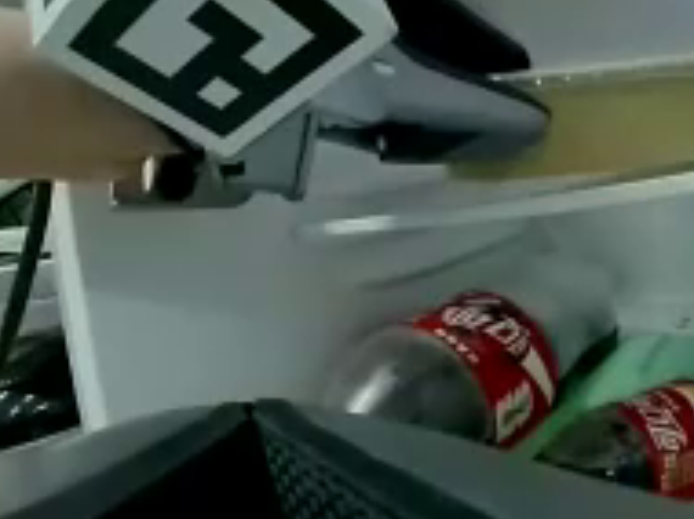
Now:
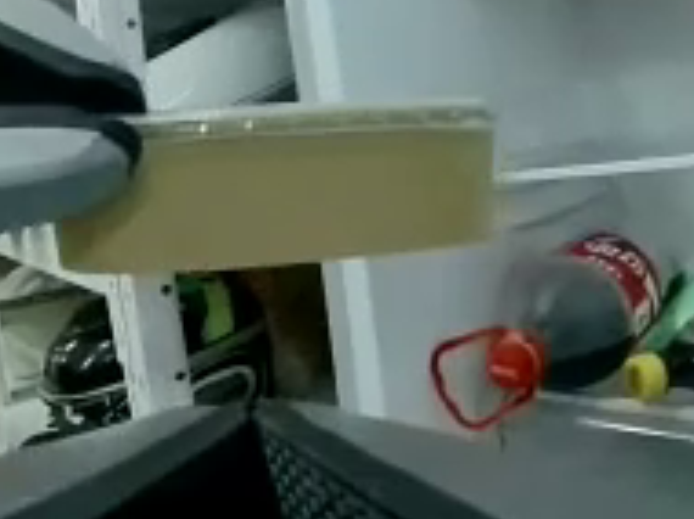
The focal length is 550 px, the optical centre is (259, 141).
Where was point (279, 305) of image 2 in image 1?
hidden
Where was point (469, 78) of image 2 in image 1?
hidden
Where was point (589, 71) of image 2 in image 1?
hidden
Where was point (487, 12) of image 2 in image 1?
hidden
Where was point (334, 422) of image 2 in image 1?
on the gripper
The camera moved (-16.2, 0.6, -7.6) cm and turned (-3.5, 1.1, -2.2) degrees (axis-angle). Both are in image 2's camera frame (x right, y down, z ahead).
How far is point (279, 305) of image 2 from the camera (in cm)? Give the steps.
Same point in image 1: hidden, so can't triangulate
Estimated depth ≈ 104.7 cm
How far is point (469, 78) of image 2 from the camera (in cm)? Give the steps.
Same point in image 1: hidden, so can't triangulate
Estimated depth ≈ 43.1 cm
